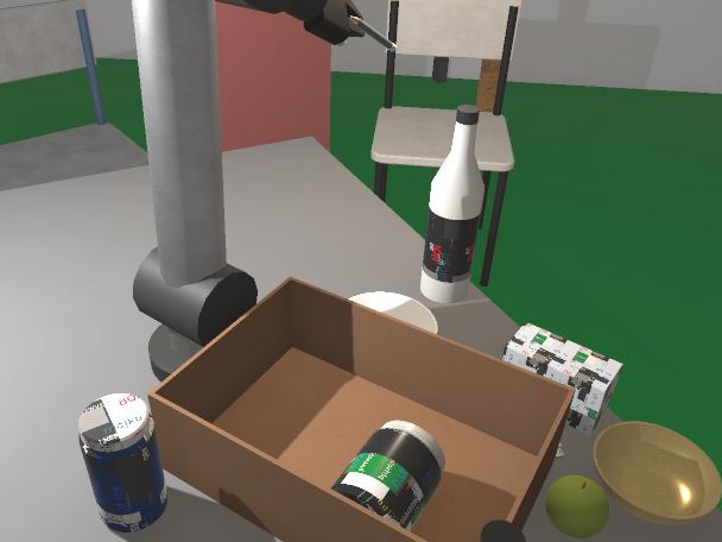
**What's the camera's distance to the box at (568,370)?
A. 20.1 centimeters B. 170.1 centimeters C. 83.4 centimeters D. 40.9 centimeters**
C

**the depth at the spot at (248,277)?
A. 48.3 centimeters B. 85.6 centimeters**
B

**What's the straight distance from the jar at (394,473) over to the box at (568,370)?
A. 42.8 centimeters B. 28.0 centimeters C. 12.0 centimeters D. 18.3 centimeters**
B

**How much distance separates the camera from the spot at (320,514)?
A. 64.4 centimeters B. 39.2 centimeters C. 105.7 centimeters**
A

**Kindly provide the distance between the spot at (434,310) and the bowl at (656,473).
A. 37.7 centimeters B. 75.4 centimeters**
A

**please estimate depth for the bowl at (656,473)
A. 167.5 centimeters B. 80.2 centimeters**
B

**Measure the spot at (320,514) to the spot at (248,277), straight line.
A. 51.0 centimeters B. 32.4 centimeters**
B

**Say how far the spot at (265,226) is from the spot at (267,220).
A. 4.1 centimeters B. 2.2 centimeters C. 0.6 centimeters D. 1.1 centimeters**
B

